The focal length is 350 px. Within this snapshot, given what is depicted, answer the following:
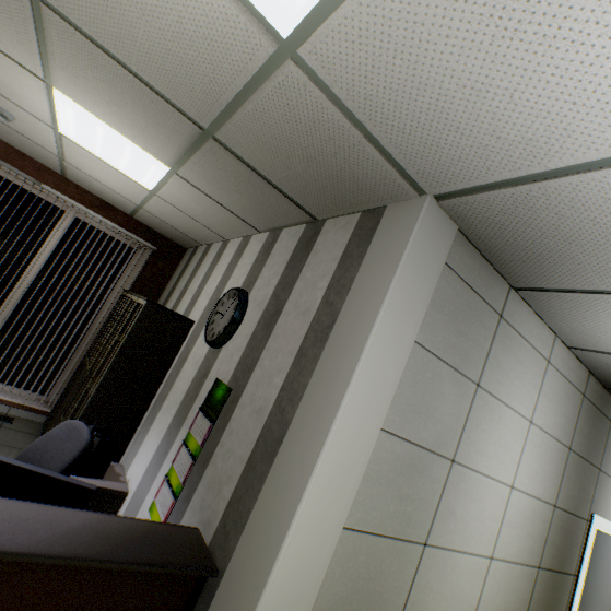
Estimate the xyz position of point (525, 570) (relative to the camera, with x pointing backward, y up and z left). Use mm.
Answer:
(-2792, -2025, -1687)

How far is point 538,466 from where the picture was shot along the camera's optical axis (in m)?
2.79

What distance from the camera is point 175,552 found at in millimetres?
1671

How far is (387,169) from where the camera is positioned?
1770 mm

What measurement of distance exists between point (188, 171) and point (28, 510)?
7.94 feet

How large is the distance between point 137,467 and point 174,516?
1.07m

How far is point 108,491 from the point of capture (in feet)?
9.61

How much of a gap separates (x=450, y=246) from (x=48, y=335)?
5760 mm

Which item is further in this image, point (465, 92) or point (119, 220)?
point (119, 220)

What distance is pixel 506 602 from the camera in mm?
2664

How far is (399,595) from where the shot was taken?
1.98 meters

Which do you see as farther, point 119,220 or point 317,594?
point 119,220

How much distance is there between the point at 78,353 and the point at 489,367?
5.67 metres

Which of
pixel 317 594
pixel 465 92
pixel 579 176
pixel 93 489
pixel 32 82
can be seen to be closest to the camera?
pixel 465 92

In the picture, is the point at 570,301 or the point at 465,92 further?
the point at 570,301

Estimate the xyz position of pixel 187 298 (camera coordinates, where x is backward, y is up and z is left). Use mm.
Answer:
(-4511, 94, 1529)

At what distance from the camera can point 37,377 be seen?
4.99 meters

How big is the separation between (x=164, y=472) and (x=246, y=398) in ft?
3.38

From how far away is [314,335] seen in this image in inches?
81.6

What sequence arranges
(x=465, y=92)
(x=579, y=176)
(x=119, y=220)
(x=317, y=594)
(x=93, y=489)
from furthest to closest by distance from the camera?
(x=119, y=220), (x=93, y=489), (x=317, y=594), (x=579, y=176), (x=465, y=92)

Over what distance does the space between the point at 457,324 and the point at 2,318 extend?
585 cm

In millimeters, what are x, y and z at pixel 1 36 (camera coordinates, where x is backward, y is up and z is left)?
(-2155, 1729, 1951)

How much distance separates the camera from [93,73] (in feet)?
6.90
